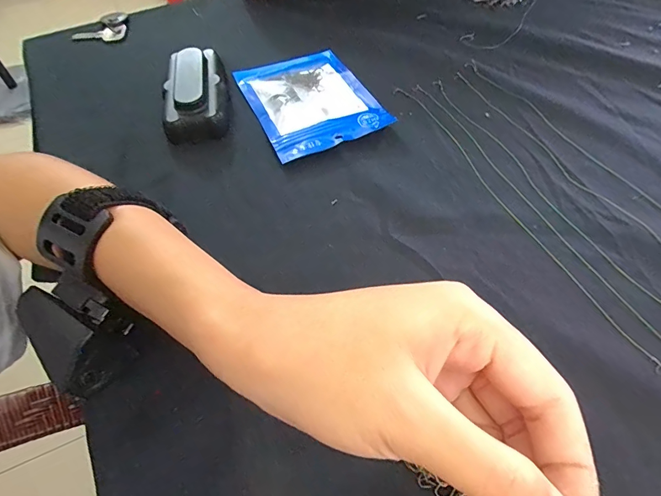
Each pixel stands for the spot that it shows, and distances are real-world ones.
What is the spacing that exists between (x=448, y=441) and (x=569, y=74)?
39.6 cm

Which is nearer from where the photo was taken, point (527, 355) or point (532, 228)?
point (527, 355)

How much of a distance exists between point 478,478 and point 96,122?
63.3 cm

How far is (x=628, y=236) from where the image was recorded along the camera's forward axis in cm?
26.3

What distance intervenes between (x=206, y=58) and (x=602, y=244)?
351 mm

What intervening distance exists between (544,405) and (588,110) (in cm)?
32.4

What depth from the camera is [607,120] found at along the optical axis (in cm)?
34.1

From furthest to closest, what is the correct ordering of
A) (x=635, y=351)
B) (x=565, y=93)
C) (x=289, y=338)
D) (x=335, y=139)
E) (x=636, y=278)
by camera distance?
(x=565, y=93)
(x=335, y=139)
(x=636, y=278)
(x=635, y=351)
(x=289, y=338)

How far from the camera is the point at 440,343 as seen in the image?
12.1 cm

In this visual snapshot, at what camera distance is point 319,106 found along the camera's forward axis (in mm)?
351

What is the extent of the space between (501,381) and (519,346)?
0.01m

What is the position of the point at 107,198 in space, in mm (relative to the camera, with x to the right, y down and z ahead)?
(-104, -23, 189)

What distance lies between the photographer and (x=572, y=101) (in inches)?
14.06

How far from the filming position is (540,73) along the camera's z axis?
0.38m

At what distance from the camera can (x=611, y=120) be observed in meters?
0.34

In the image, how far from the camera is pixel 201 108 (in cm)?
32.0

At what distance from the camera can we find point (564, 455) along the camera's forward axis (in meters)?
0.12

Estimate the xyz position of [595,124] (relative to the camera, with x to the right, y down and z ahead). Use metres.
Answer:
(0.221, -0.103, 0.339)

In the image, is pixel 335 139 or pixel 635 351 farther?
pixel 335 139

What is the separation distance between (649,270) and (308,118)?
0.869 ft

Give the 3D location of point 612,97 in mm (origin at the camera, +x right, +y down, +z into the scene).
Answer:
(248, -133, 357)

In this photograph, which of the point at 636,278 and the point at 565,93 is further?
the point at 565,93

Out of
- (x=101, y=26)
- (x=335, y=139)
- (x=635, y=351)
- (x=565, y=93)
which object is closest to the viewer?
(x=635, y=351)
